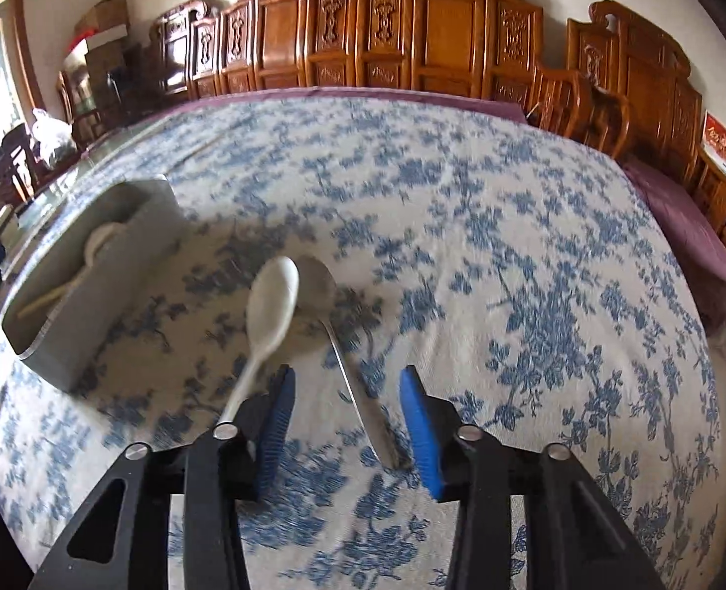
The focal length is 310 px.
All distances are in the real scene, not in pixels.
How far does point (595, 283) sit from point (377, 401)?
206mm

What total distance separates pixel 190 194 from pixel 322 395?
0.939 feet

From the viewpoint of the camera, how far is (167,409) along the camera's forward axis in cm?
14.9

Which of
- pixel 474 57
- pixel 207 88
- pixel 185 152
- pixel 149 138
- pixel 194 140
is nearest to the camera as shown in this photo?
pixel 185 152

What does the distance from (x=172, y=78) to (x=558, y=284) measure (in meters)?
1.975

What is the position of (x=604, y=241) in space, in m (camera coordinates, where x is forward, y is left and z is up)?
(0.239, -0.249, 0.055)

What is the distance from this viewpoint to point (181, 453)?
0.066m

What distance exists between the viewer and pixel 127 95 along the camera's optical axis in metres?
1.080

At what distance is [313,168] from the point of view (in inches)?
12.47

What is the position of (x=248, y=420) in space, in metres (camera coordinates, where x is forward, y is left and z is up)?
(0.081, 0.033, -0.037)

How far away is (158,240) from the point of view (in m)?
0.223

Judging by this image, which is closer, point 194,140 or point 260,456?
point 260,456

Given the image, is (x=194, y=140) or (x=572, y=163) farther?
(x=194, y=140)

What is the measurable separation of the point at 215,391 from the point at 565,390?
0.694ft

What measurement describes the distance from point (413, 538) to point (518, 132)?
54.5 centimetres

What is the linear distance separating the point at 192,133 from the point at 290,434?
1.890 feet

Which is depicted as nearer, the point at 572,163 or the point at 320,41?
the point at 572,163

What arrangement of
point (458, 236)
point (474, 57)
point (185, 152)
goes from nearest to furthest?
point (458, 236) < point (185, 152) < point (474, 57)

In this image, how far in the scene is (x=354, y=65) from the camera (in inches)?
37.62

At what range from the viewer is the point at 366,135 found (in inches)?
14.78

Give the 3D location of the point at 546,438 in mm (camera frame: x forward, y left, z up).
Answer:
(135, -103, -79)

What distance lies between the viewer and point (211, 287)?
0.688 ft

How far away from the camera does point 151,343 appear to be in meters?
0.178
